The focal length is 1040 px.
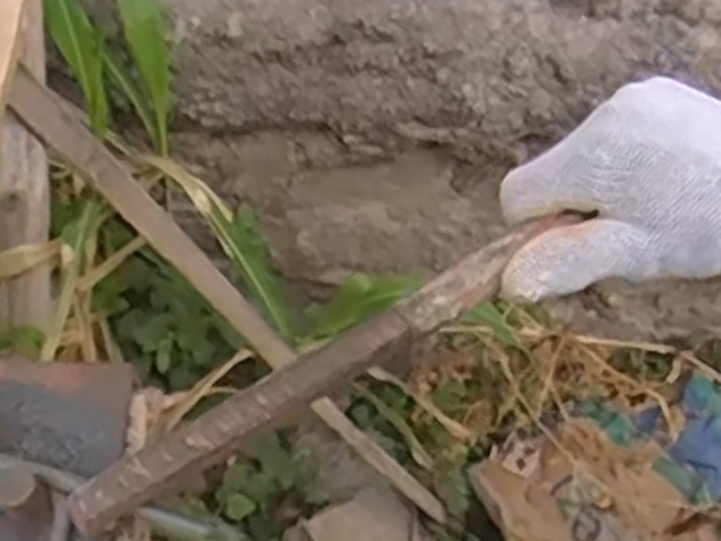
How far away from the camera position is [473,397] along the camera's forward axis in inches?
70.31

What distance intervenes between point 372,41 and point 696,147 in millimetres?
985

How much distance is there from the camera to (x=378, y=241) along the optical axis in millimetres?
1715

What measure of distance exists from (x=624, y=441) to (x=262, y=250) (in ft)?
2.43

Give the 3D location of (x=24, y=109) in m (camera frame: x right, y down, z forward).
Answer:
(-0.327, -0.157, 1.034)

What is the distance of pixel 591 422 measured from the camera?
1876 mm

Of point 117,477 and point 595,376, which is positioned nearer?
point 117,477

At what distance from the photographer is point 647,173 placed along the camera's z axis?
0.44 metres

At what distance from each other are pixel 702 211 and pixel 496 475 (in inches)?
60.94

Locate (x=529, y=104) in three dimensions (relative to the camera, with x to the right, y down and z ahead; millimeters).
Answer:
(238, -233, 1459)

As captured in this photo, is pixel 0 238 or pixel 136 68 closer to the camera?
pixel 0 238

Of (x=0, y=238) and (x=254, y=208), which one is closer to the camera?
(x=0, y=238)

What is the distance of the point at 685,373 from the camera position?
1877mm

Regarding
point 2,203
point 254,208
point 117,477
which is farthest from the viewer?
point 254,208

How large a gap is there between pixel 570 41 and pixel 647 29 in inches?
4.27

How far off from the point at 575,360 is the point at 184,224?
0.65m

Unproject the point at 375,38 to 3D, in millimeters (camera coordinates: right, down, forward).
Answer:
(20, -307, 1383)

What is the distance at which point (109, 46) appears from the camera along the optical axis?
1.35 meters

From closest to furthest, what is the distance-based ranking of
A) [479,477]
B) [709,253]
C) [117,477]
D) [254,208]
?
[117,477], [709,253], [254,208], [479,477]

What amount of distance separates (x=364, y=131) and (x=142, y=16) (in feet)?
1.19

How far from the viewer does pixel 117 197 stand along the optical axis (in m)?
1.14

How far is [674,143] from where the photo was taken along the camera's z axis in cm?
44.1

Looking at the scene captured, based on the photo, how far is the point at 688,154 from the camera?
1.433ft
